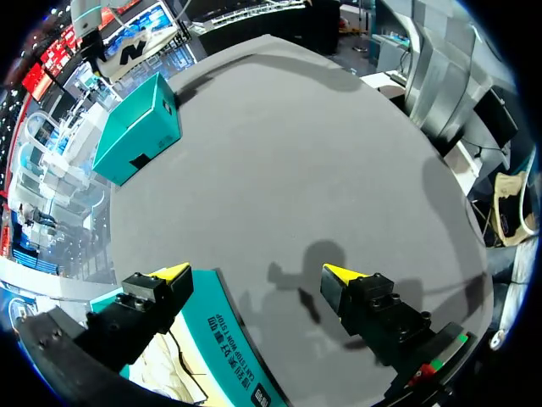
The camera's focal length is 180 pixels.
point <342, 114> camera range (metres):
0.39
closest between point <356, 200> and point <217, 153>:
point <356, 200>
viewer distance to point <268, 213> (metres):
0.34
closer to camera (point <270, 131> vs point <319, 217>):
point <319, 217>
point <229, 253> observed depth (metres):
0.33
